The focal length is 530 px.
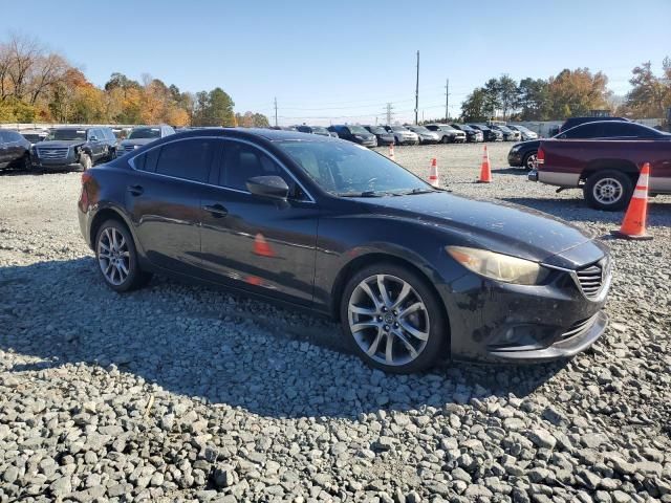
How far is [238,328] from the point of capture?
13.8 feet

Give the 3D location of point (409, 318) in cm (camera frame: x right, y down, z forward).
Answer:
(47, 42, 340)

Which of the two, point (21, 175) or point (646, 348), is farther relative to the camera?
point (21, 175)

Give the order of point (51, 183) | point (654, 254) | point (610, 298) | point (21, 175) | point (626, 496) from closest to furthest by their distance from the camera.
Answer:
point (626, 496)
point (610, 298)
point (654, 254)
point (51, 183)
point (21, 175)

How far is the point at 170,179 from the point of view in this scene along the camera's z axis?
4.75 metres

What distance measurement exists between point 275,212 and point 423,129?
143ft

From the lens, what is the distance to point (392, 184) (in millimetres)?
4430

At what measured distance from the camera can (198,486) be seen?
2467 mm

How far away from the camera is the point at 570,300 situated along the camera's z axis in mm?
3211

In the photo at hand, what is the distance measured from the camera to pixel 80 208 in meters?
5.54

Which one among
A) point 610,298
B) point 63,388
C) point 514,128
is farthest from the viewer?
point 514,128

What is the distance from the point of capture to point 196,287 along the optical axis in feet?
17.2

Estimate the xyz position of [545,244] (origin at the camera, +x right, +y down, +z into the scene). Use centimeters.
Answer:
(134, -4, 340)

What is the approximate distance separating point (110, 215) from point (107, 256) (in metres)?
0.40

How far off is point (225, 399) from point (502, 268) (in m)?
1.83

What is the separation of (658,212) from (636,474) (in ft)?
28.7

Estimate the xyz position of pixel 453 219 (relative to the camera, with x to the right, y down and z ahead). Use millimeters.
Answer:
(785, -213, 3561)

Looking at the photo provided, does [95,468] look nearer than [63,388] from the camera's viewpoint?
Yes

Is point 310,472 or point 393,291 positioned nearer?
point 310,472

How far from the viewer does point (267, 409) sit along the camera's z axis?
312 centimetres

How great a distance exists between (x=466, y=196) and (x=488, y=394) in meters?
1.90

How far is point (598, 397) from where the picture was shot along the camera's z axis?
3197 millimetres

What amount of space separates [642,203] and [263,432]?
6.74 m
